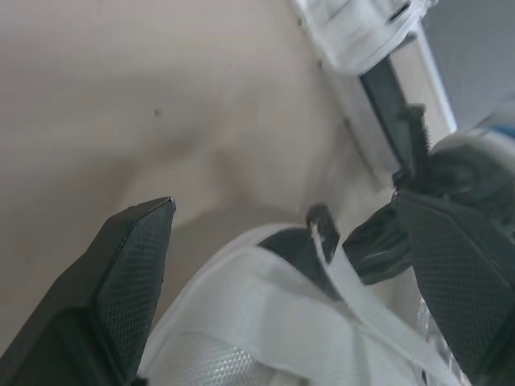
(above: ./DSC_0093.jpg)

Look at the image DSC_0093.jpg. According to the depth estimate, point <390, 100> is 24.1 cm from the camera.
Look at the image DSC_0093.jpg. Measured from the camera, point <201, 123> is 15.2 cm away.
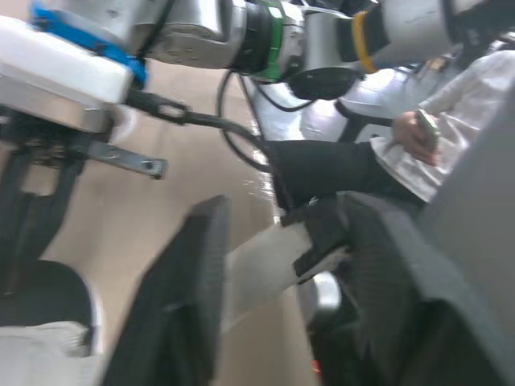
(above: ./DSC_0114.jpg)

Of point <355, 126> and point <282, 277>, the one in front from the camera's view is point <282, 277>.
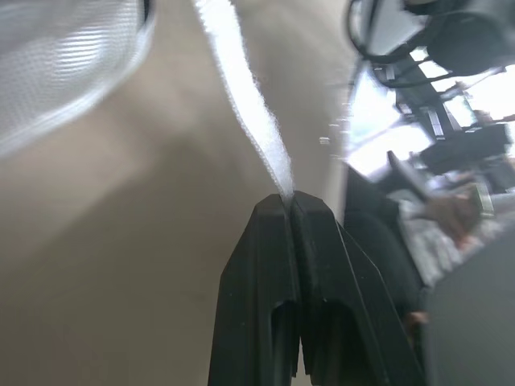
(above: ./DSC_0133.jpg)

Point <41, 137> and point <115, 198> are 2.6 cm apart.
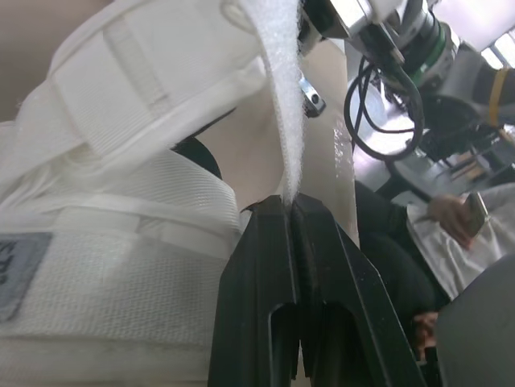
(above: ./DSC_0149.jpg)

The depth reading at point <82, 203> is 8.5 cm.
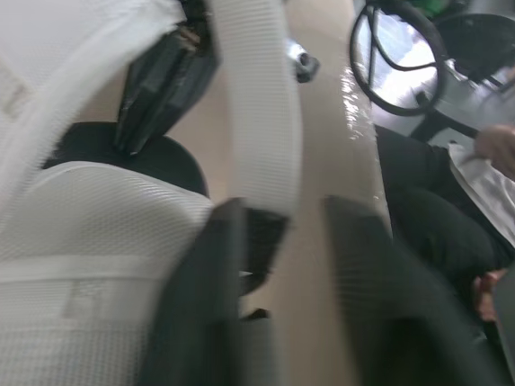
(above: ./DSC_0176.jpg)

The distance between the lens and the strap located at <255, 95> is 9.6 cm.
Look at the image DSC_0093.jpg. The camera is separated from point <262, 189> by 17.3 cm.
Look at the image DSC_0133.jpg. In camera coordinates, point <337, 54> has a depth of 34.2 cm.
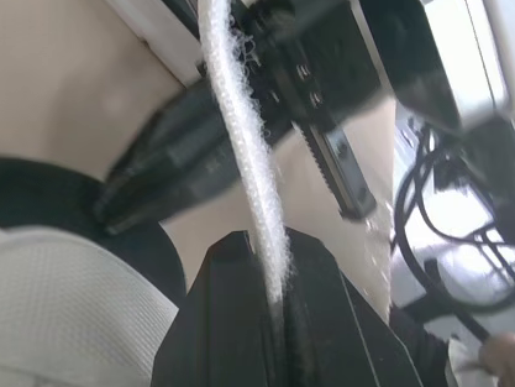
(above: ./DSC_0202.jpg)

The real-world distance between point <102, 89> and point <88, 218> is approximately 8.8 cm.
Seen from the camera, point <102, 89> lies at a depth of 21.2 cm.
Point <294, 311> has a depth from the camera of 6.7 cm.
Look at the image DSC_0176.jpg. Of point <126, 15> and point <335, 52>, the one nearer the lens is point <126, 15>.
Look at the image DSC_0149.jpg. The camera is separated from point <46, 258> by 7.1 cm.
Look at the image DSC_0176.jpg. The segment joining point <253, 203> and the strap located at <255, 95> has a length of 2.9 cm.
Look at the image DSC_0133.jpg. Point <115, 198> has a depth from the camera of 9.6 cm.
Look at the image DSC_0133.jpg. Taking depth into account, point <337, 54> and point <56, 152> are 32.0 cm apart.
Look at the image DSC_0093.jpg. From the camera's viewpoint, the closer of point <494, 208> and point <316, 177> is point <494, 208>.
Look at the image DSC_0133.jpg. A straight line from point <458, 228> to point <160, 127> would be 102.6 cm long.
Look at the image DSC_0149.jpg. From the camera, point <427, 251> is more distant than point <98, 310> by 80.2 cm.
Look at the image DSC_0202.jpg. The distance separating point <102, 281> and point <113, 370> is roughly 2.3 cm.
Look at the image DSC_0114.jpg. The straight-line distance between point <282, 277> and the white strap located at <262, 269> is 0.6 cm.
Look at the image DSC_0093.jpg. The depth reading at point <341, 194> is 23.5 cm.
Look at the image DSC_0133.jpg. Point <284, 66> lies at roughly 23.1 cm from the camera.
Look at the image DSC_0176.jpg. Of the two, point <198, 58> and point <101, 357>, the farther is point <198, 58>.
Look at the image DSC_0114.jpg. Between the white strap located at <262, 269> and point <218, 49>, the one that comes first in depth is the white strap located at <262, 269>.
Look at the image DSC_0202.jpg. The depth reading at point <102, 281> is 9.9 cm.
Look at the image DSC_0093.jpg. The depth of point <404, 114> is 17.9 cm.
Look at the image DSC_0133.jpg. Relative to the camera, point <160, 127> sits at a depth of 12.1 cm.
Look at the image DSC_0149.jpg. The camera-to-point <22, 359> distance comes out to 6.3 cm.
